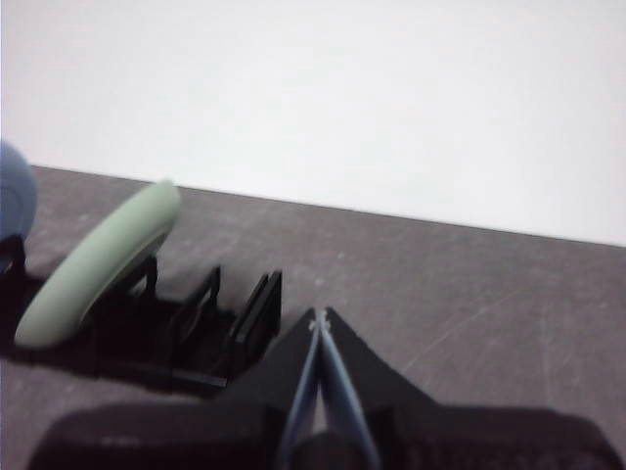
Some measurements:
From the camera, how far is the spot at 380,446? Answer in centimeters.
Around 6.5cm.

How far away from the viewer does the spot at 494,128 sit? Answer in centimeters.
Somewhere near 74.9cm.

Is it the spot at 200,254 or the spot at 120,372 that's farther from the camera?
It would be the spot at 200,254.

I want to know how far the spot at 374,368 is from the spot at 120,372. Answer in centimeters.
My estimate is 38.1cm.

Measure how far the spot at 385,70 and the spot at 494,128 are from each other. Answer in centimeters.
About 20.9cm.

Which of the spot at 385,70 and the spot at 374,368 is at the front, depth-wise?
That's the spot at 374,368.

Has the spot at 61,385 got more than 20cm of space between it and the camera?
Yes

